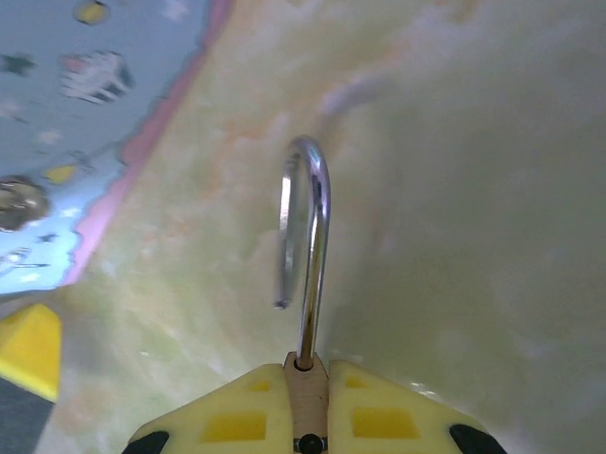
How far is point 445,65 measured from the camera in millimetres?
79

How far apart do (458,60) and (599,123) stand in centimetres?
2.7

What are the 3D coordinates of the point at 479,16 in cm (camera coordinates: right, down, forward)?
(3.3, -4.0, 7.5)

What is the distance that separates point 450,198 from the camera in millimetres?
84

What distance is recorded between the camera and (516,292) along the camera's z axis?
0.262ft

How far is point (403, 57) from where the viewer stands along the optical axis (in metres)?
0.08

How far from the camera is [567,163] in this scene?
71 millimetres

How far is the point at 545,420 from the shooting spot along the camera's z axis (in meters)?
0.08

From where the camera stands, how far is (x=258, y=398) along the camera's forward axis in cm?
7.4

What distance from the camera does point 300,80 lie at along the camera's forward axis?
0.326 ft

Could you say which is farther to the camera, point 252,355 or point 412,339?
point 252,355

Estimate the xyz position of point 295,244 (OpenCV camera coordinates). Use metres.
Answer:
(-0.002, 0.005, 0.111)

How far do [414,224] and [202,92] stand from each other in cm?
7.5

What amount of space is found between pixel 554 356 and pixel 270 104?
0.289ft

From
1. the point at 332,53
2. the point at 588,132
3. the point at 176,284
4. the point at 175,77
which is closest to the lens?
the point at 588,132

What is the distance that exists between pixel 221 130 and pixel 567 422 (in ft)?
0.36

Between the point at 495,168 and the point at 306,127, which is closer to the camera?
the point at 495,168

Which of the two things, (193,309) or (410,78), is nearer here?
(410,78)

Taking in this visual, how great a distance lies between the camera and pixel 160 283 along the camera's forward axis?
0.15m

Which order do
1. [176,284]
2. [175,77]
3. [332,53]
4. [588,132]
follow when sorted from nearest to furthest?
1. [588,132]
2. [332,53]
3. [175,77]
4. [176,284]

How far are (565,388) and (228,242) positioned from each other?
0.09 meters

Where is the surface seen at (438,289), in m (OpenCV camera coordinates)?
(0.031, 0.014, 0.089)

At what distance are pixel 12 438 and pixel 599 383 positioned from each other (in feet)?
0.62
